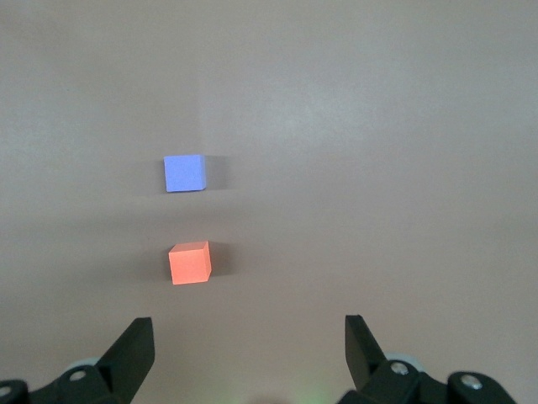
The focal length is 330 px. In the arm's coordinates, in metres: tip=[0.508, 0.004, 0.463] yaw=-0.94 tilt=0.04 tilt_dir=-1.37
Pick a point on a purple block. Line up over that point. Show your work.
Purple block: at (184, 173)
Spot straight below the gripper: (255, 202)
Offset right in the image ≈ -0.120 m
Offset up in the image ≈ 0.060 m
Image right, in the arm's axes = (cos(yaw), sin(yaw)) = (cos(-0.94), sin(-0.94)) = (0.590, -0.808)
Image up, in the arm's axes = (-sin(yaw), cos(yaw)) = (0.808, 0.590)
Move = offset right × image right + offset up × image up = -0.120 × (0.590, -0.808) + 0.060 × (0.808, 0.590) = (-0.022, 0.132) m
Target = tip + move = (0.508, 0.004) + (-0.022, 0.132) = (0.486, 0.136) m
Distance to move = √((-0.022)² + 0.132²) = 0.134 m
Already lined up (within 0.02 m)? 0.134 ≥ 0.02, so no
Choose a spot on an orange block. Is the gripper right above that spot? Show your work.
Orange block: at (189, 263)
Spot straight below the gripper: (255, 202)
Offset right in the image ≈ -0.119 m
Offset up in the image ≈ -0.099 m
Image right, in the arm's axes = (cos(yaw), sin(yaw)) = (cos(-0.94), sin(-0.94)) = (0.590, -0.808)
Image up, in the arm's axes = (-sin(yaw), cos(yaw)) = (0.808, 0.590)
Move = offset right × image right + offset up × image up = -0.119 × (0.590, -0.808) + (-0.099) × (0.808, 0.590) = (-0.150, 0.038) m
Target = tip + move = (0.508, 0.004) + (-0.150, 0.038) = (0.358, 0.042) m
Distance to move = √((-0.150)² + 0.038²) = 0.155 m
Lined up (within 0.02 m)? 0.155 ≥ 0.02, so no
